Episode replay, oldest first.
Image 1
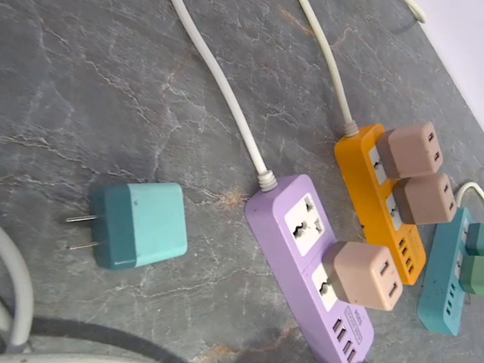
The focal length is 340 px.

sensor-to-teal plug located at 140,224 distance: 184 millimeters
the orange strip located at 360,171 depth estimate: 325 millimeters
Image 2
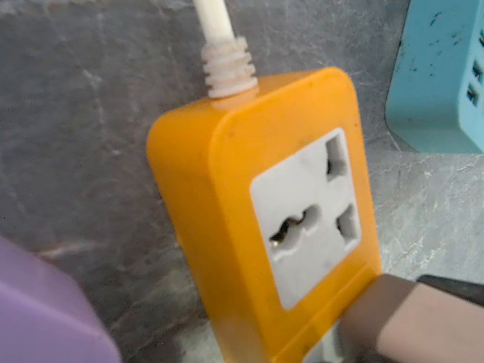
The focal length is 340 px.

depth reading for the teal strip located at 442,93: 136 millimeters
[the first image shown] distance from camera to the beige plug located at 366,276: 235 millimeters
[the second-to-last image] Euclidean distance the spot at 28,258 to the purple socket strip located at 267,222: 144 millimeters
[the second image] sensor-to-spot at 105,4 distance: 82 millimeters
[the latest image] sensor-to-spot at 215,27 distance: 84 millimeters
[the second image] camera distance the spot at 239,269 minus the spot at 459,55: -60 millimeters
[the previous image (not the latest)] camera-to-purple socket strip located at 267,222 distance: 246 millimeters
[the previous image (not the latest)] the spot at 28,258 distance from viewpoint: 175 millimeters
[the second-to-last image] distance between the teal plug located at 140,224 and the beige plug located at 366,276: 155 millimeters
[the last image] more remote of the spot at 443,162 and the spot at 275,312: the spot at 443,162
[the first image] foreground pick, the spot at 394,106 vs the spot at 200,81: the spot at 200,81
